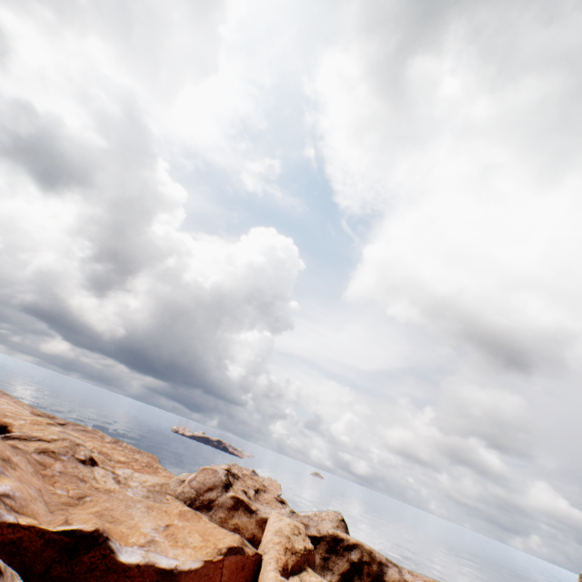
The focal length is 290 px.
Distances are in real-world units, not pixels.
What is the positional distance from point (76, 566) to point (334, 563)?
29.8 metres

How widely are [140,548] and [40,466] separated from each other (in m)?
11.7

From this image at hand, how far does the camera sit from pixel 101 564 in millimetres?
17266

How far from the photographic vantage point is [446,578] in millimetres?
78625

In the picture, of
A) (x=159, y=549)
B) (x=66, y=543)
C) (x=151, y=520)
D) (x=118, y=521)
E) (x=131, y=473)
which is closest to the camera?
(x=66, y=543)

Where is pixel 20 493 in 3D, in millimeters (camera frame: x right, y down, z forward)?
(-16473, 12320, 17719)

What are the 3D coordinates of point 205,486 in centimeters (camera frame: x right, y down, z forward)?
(-1194, 2753, 4088)

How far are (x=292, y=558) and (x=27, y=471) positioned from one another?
76.9 feet

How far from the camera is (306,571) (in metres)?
27.5

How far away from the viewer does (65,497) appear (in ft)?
74.8

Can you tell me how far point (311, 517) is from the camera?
41.2m

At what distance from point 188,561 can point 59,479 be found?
13.2 m

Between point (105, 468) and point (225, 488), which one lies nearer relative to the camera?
point (105, 468)

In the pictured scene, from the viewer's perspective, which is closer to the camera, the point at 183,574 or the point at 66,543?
the point at 66,543

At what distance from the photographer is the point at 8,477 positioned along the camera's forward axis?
59.0 ft

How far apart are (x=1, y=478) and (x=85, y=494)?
8.99m

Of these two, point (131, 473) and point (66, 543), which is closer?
point (66, 543)

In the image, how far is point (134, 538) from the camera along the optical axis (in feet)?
67.3

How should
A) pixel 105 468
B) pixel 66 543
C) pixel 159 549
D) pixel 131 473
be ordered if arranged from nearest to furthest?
pixel 66 543 < pixel 159 549 < pixel 105 468 < pixel 131 473

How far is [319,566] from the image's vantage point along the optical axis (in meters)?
34.2

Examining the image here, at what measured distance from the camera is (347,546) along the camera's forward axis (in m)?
35.7

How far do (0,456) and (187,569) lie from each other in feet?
47.9

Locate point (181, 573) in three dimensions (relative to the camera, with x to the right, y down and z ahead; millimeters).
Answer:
(-7166, 18466, 19031)
